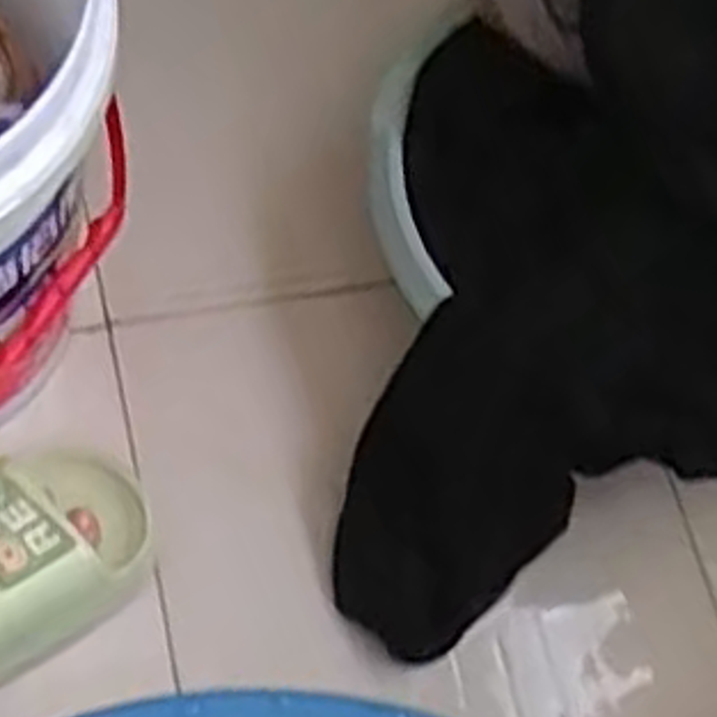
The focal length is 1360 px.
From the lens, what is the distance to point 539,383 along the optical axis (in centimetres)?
68.7

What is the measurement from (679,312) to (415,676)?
233 millimetres

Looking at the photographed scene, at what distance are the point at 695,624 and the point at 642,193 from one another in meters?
0.256

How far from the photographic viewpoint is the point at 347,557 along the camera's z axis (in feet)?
2.403

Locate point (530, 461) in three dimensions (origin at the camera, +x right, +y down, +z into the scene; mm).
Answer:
(86, 53, 701)

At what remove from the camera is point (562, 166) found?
68.5 cm

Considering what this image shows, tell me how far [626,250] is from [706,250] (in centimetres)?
3.5

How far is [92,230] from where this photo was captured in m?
0.688

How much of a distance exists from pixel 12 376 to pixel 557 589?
323mm

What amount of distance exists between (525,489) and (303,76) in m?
0.401

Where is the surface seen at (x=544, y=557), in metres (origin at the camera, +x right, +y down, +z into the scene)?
(0.102, 0.112, 0.765)

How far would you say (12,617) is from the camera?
0.646 meters

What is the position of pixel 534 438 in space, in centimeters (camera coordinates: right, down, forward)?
(8.7, 4.1, 69.4)

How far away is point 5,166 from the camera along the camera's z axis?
21.39 inches

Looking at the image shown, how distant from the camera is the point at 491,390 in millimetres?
697

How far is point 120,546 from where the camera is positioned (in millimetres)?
708

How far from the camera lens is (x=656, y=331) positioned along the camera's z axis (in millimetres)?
673

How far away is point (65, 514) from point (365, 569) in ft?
0.536
